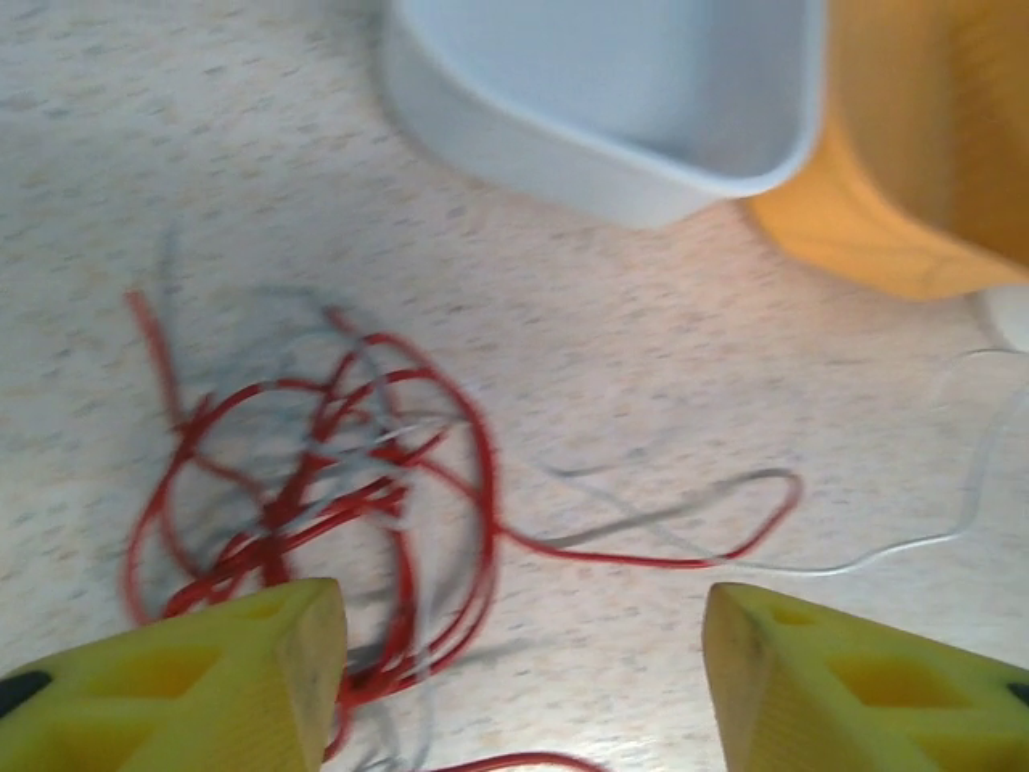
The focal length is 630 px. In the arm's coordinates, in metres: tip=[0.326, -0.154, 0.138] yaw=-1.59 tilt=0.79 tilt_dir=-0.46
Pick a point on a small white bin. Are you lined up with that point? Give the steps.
Small white bin: pixel (631, 113)
Going straight down, the gripper lands at: (376, 566)
Gap right in the image ≈ 0.100 m
Gap up in the image ≈ 0.193 m
Image right, in the arm's axes = (cos(yaw), sin(yaw)) = (cos(-1.59), sin(-1.59)) = (-0.019, -1.000)
Image up, in the arm's axes = (-sin(yaw), cos(yaw)) = (1.000, -0.019)
Move = gap right · image right + gap up · image up = 0.100 · (-0.019, -1.000) + 0.193 · (1.000, -0.019) = (0.191, -0.104) m
Goal = tip + move = (0.326, -0.154) + (0.191, -0.104) = (0.517, -0.258) m
Distance to move = √(0.191² + (-0.104)²) = 0.217 m
Lined up (within 0.02 m)? 0.217 ≥ 0.02, so no
